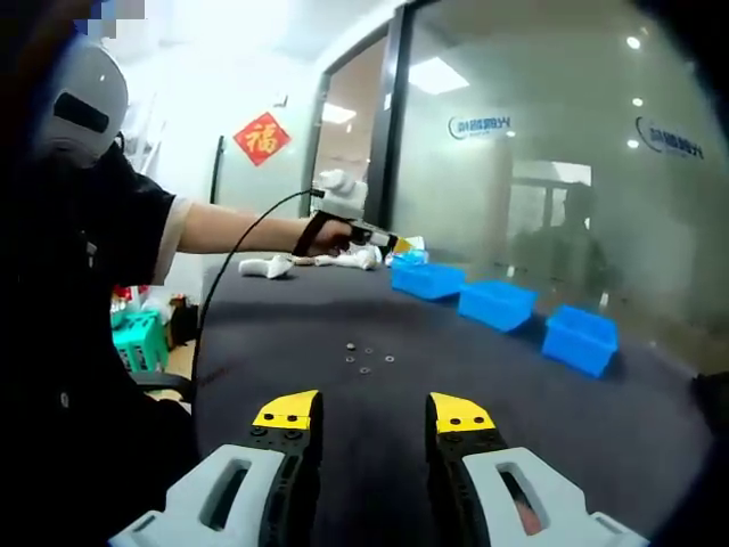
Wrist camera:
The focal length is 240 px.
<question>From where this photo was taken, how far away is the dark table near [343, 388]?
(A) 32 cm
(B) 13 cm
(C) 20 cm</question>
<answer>C</answer>
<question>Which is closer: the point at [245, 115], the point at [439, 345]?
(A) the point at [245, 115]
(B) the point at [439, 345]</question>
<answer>B</answer>
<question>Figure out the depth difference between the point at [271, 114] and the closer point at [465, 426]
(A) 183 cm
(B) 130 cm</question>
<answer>B</answer>
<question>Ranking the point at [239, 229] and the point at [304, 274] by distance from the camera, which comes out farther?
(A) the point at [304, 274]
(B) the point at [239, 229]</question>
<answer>A</answer>
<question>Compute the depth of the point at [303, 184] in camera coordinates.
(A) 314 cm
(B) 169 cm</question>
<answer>B</answer>
